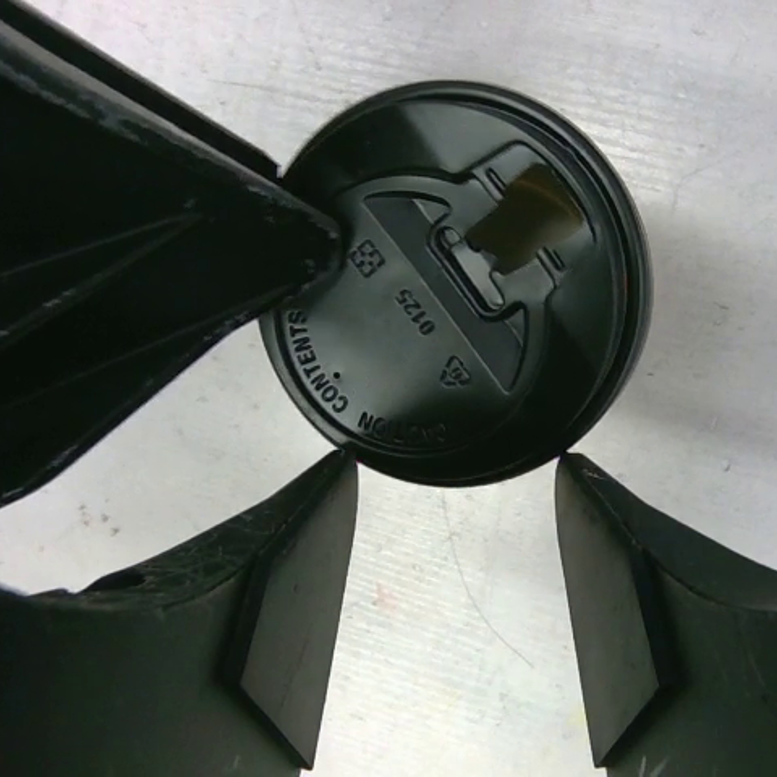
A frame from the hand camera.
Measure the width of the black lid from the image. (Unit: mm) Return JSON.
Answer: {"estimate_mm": 64}
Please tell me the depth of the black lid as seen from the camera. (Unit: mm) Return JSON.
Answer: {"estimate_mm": 133}
